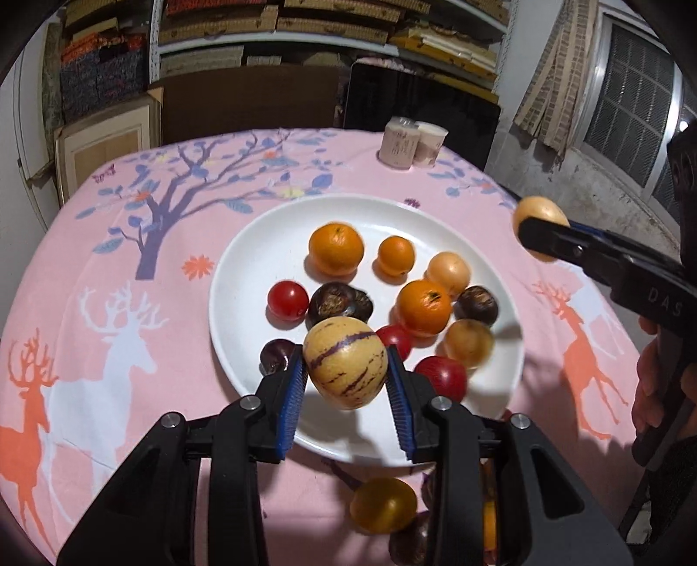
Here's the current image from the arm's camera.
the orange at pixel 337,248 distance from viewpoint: 21.2 centimeters
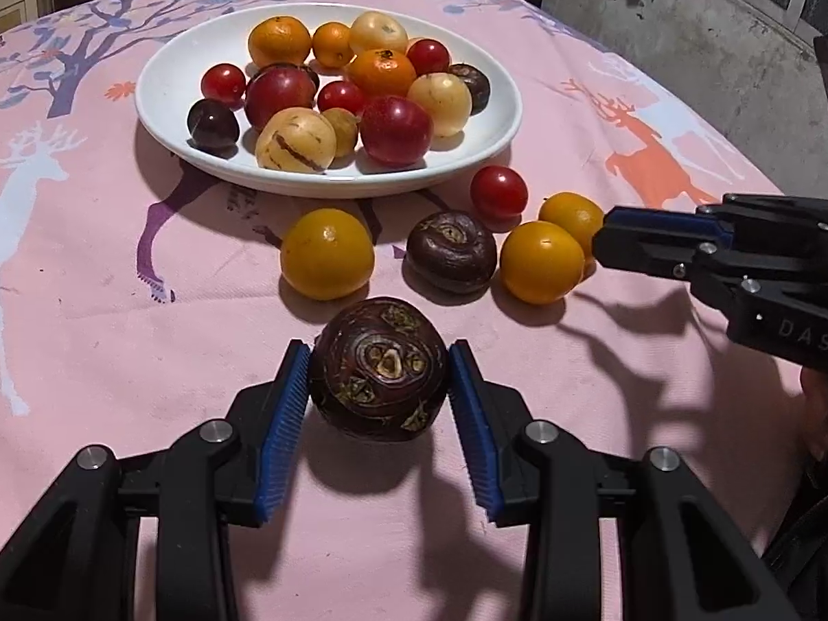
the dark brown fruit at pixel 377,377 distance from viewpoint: 10.4 centimeters
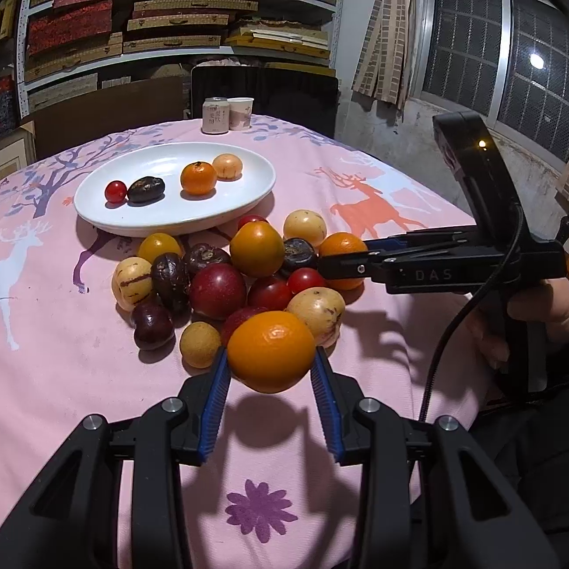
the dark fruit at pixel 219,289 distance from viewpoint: 16.6 centimeters
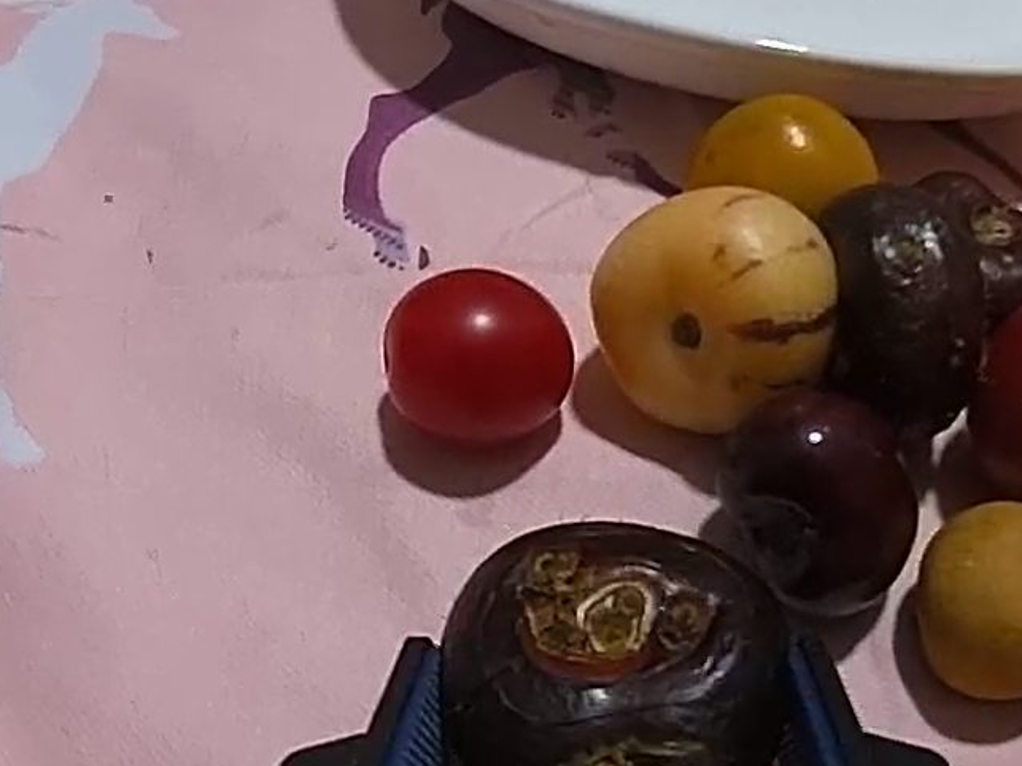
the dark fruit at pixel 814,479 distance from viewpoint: 13.4 centimeters
